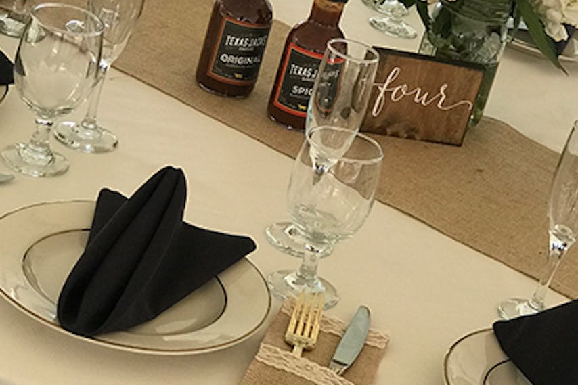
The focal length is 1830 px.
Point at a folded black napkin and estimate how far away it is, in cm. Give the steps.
Location: (141, 258)
Opposite edges: (60, 320), (190, 224)
Span in the image = sqrt((190 - 60)^2 + (320 - 224)^2) = 162 px
Actual span ≈ 14.8 cm
Distance from the camera = focal length * actual span / span in the image = 1830 * 14.8 / 162 = 167.2 cm
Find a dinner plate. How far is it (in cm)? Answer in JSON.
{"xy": [577, 44], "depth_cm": 264.6}
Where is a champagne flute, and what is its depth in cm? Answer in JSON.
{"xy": [118, 28], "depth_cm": 194.2}
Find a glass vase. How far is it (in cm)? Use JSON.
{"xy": [470, 38], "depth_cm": 219.5}
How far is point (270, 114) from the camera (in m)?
2.117
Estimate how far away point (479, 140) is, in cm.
224.7
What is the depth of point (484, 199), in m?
2.099
